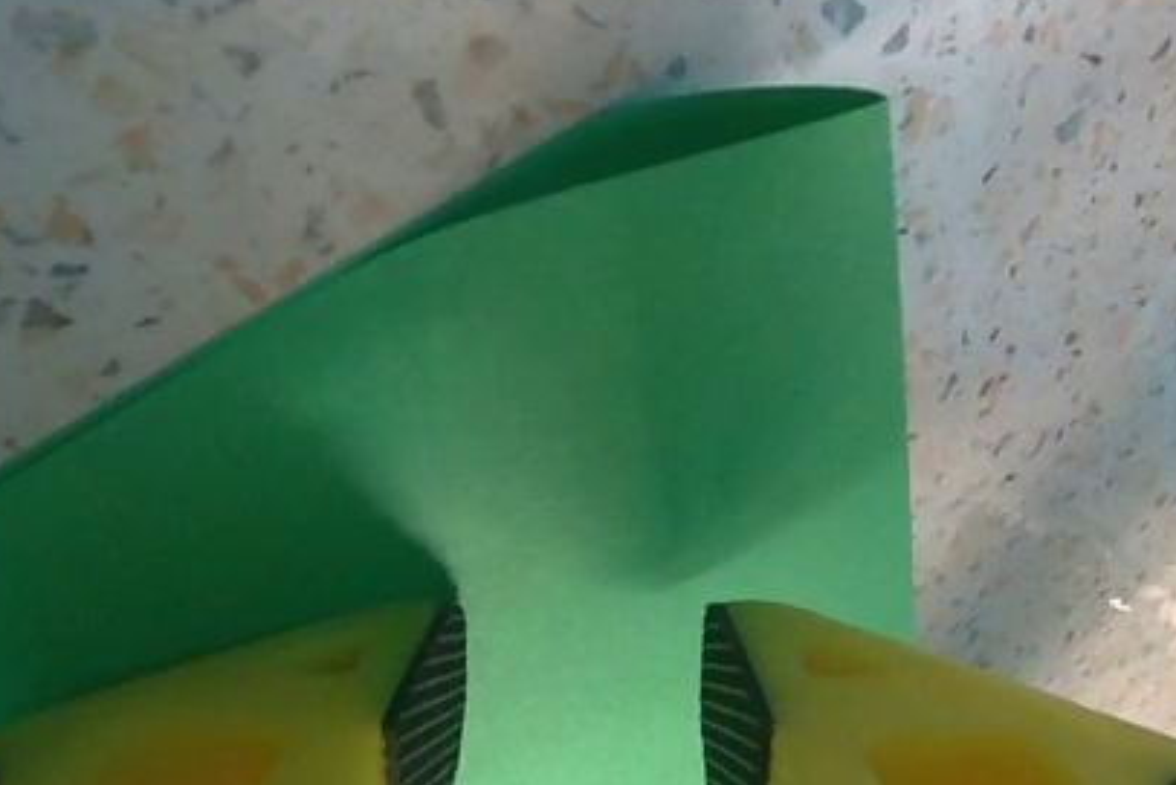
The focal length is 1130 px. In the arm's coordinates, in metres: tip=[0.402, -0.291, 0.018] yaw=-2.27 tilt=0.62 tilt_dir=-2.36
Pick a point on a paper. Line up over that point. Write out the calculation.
Paper: pixel (598, 404)
Where the gripper would land: (560, 631)
Gap right in the image ≈ 0.004 m
Gap up in the image ≈ 0.022 m
Image right, in the arm's axes = (cos(yaw), sin(yaw)) = (cos(-2.27), sin(-2.27)) = (-0.644, -0.765)
Image up, in the arm's axes = (-sin(yaw), cos(yaw)) = (0.765, -0.644)
Move = gap right × image right + gap up × image up = 0.004 × (-0.644, -0.765) + 0.022 × (0.765, -0.644) = (0.014, -0.017) m
Target = tip + move = (0.402, -0.291) + (0.014, -0.017) = (0.416, -0.308) m
Length of the move = √(0.014² + (-0.017)²) = 0.022 m
Lined up to begin with (within 0.02 m)? 0.022 ≥ 0.02, so no
